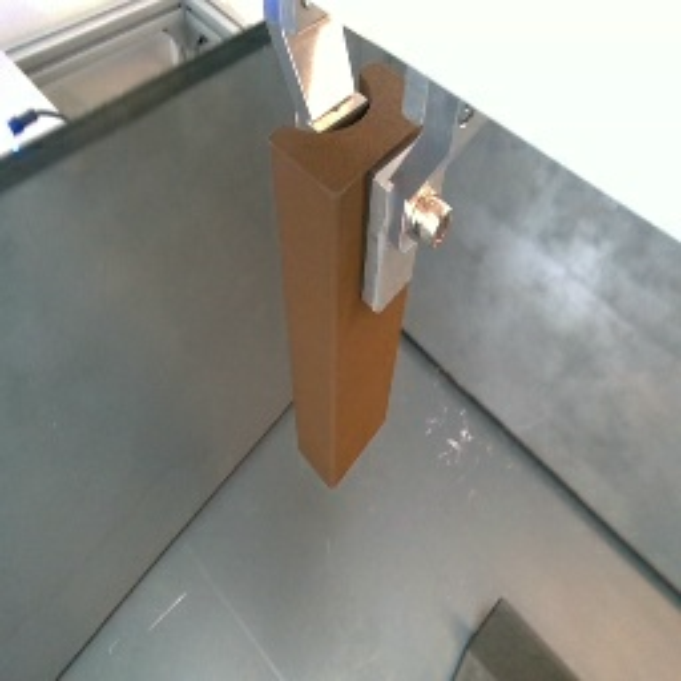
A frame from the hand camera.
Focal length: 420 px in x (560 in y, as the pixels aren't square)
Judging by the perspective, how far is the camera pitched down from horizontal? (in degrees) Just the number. 53
